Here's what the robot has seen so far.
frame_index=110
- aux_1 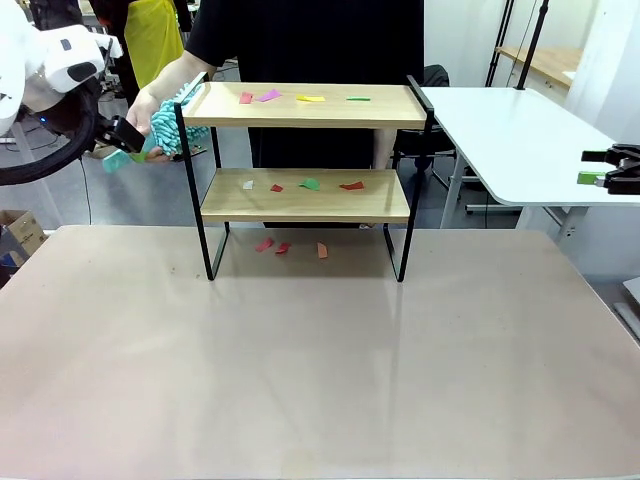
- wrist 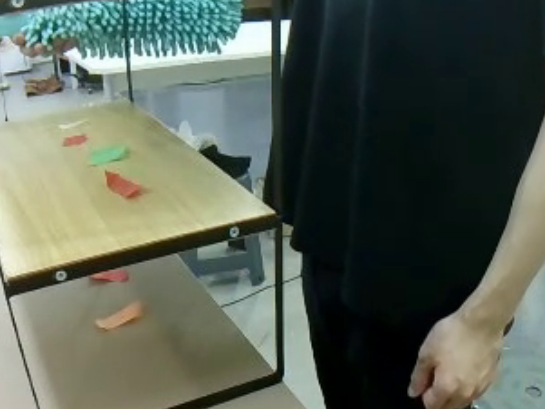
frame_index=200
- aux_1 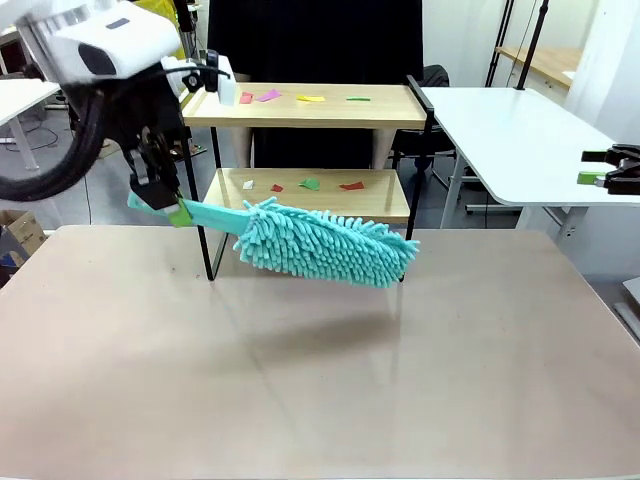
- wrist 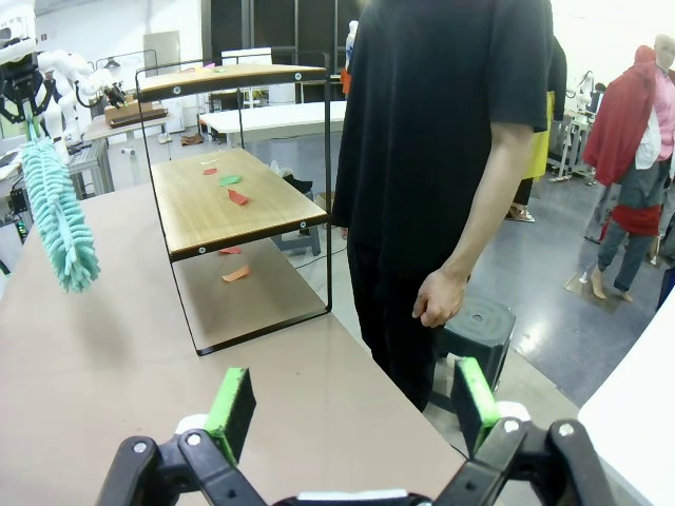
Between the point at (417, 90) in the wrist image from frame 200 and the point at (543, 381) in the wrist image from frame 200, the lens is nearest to the point at (417, 90) in the wrist image from frame 200.
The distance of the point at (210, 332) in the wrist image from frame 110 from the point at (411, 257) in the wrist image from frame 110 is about 214 mm.
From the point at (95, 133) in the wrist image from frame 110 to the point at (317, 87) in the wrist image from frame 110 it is 244 mm.
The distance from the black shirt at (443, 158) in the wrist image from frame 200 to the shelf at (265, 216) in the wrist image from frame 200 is 293 mm.
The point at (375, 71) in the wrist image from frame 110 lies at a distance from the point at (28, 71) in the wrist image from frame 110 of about 6156 mm.
